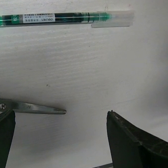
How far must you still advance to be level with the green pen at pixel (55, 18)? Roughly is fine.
91 mm
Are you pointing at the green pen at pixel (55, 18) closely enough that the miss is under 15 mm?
no
